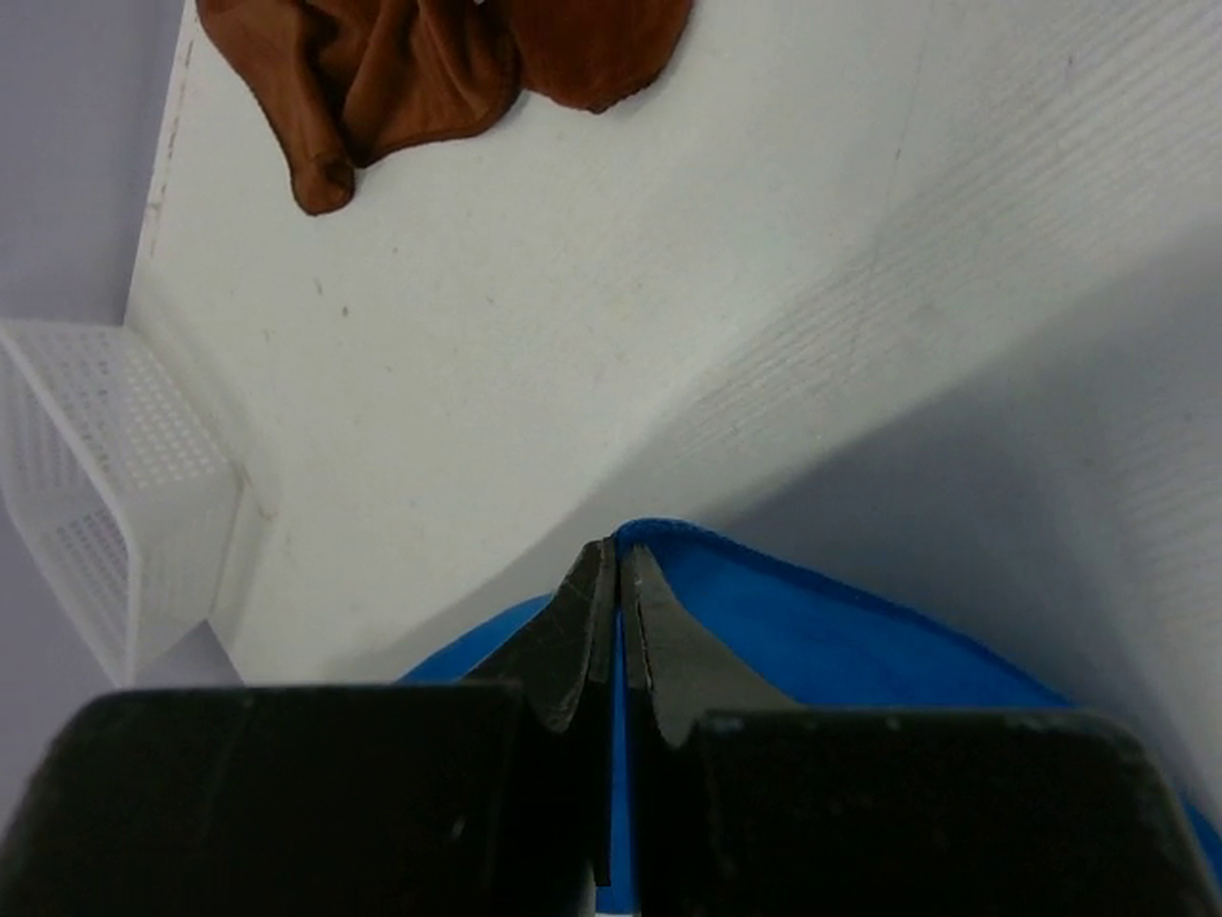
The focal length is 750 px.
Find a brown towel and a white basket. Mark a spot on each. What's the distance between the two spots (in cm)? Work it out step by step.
Brown towel: pixel (358, 81), depth ≈ 34.0 cm
White basket: pixel (121, 488), depth ≈ 54.8 cm
Difference across the image ≈ 31.4 cm
Depth difference = 54.8 - 34.0 = 20.8 cm
Straight-line distance = √(difference across the image² + depth difference²) = √(31.4² + 20.8²) = 37.7 cm
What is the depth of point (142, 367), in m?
0.638
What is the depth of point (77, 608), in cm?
77.8
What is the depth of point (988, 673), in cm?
25.2
